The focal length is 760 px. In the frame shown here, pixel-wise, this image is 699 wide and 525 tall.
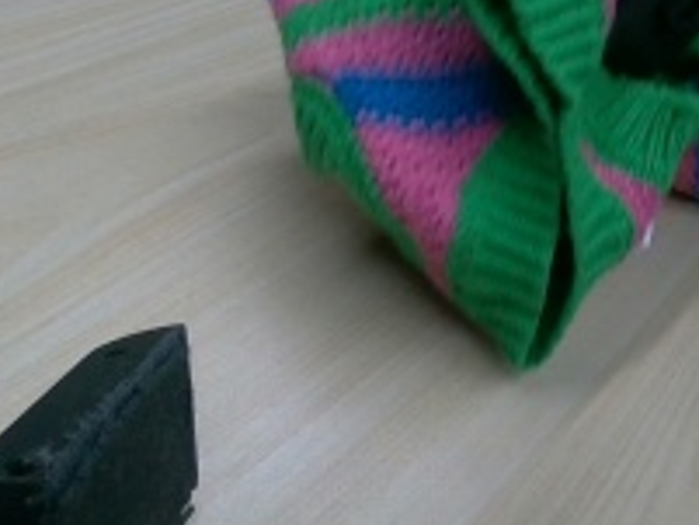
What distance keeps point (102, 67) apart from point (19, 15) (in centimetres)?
4.0

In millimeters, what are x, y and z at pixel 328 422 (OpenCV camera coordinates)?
(-5, 37, 172)

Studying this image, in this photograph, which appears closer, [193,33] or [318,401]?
[318,401]

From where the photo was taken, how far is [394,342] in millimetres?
191

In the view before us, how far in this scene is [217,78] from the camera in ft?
0.85

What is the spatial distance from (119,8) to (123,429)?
0.24m

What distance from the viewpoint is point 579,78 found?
16.0 cm

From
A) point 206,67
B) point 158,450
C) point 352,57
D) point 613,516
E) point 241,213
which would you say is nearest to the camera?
point 158,450

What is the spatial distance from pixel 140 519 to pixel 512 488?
10.6 centimetres

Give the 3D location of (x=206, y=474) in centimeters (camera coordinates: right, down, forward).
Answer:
(-3.0, 4.5, 16.0)

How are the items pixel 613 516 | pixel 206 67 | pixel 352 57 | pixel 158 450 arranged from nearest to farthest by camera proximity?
1. pixel 158 450
2. pixel 613 516
3. pixel 352 57
4. pixel 206 67

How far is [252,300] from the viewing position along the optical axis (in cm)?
19.4

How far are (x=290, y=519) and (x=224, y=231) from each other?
86mm

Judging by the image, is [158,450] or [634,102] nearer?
[158,450]

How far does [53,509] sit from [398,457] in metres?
0.11

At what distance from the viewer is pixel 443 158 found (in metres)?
0.17

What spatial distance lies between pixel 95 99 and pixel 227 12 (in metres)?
0.07

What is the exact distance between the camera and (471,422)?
0.18 metres

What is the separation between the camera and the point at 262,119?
24.7 centimetres

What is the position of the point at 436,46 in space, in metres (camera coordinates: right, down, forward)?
(0.021, -0.050, 0.181)

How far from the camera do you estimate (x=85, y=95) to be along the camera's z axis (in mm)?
243

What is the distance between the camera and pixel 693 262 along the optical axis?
0.23m

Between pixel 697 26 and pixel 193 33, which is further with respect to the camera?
pixel 193 33
